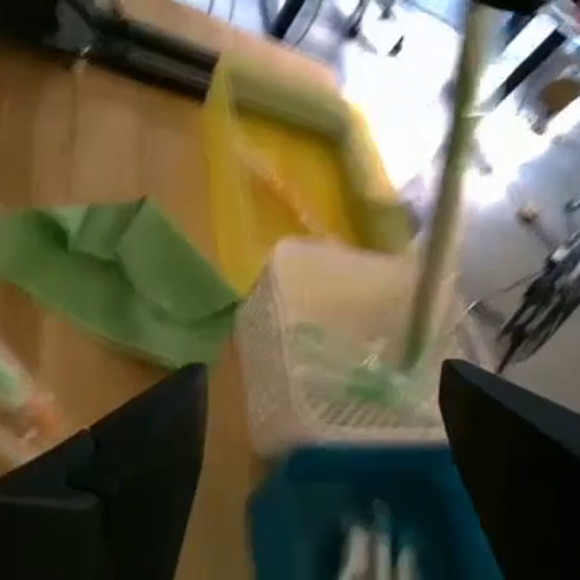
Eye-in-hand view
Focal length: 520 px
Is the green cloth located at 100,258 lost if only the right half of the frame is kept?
Yes
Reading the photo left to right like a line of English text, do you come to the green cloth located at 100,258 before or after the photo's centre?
Before
